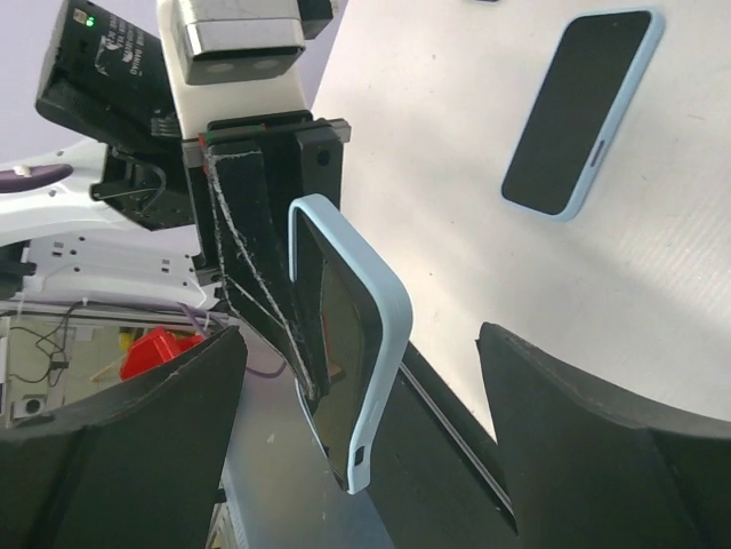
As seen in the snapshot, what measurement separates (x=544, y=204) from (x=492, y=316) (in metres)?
0.101

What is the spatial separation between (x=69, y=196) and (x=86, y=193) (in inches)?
0.55

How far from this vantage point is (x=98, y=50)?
0.231 meters

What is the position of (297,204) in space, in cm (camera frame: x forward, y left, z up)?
(16.8, 2.6, 2.9)

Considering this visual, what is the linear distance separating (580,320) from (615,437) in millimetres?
271

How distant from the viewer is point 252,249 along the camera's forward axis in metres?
0.203

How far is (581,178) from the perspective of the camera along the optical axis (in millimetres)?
316

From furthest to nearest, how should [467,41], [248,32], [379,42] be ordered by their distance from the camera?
1. [379,42]
2. [467,41]
3. [248,32]

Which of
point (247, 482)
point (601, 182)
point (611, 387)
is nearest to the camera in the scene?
point (611, 387)

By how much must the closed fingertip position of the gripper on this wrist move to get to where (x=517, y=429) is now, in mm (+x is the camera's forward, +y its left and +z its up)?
(-38, -39, -20)

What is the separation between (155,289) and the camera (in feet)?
1.694

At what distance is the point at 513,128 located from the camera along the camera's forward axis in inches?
15.26

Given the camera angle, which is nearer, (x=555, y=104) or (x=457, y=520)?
(x=555, y=104)

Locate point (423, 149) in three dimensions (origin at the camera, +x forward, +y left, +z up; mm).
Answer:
(490, -62, 145)

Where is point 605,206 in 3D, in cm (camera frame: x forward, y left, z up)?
(31.0, -16.7, 5.2)

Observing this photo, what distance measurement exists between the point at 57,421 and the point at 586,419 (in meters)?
0.088

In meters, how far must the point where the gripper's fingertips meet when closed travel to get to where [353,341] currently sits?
0.009

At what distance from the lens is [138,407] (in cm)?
8.0

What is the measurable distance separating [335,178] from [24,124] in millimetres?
684

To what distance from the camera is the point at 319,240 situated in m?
0.159

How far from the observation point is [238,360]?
13.8 centimetres

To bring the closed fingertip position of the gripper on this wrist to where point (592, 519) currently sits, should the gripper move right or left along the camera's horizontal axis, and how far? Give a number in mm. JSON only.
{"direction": "right", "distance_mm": 40}

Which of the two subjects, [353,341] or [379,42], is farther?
[379,42]

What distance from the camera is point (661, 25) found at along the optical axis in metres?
0.292

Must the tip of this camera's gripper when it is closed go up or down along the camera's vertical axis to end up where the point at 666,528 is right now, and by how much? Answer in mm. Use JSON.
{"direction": "down", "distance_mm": 17}

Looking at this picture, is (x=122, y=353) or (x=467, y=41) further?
(x=122, y=353)
